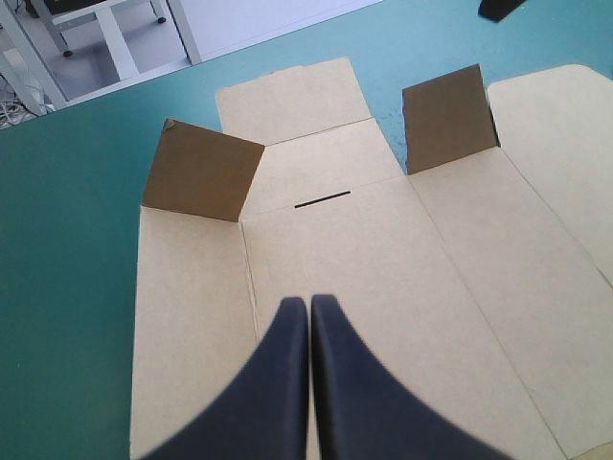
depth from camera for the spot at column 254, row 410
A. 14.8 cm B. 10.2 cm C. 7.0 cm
C

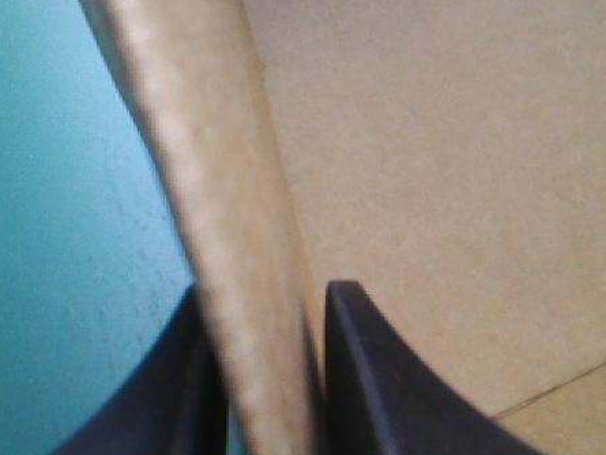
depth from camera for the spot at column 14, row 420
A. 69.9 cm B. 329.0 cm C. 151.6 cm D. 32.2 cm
D

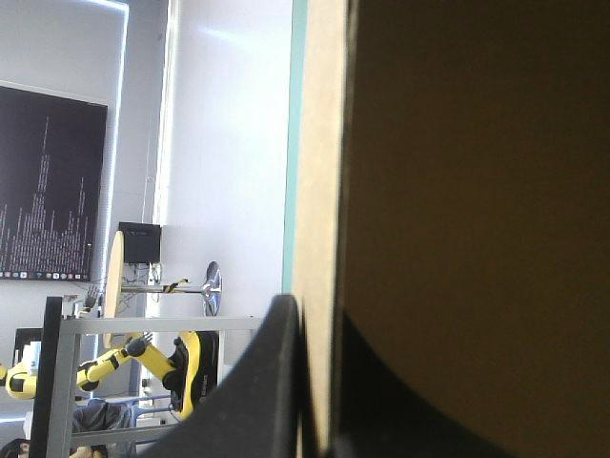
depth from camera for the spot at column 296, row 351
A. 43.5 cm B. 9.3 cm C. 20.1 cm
B

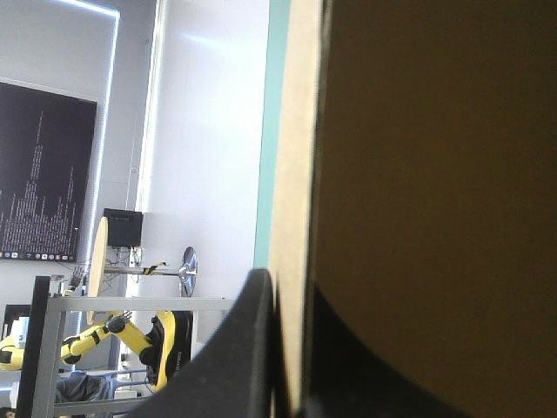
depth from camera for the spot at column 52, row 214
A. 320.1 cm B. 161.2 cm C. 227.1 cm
A

